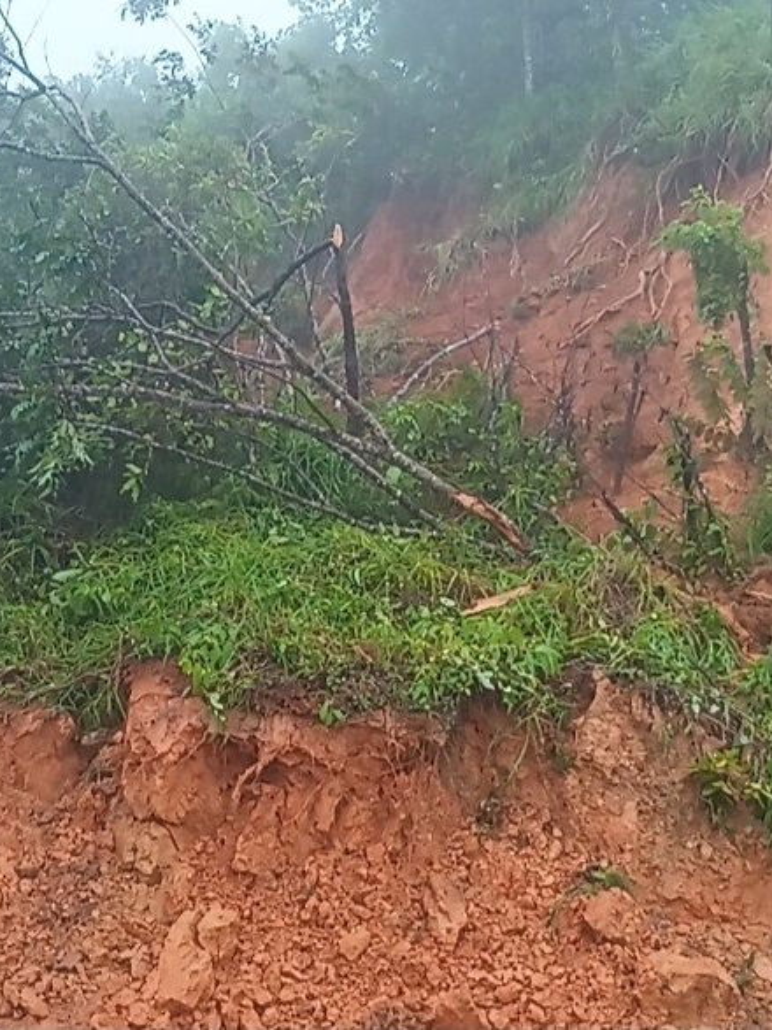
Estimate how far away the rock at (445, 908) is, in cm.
394.1
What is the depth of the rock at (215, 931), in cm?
385.2
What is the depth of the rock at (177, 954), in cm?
375.4
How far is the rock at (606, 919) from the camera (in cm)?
392.4
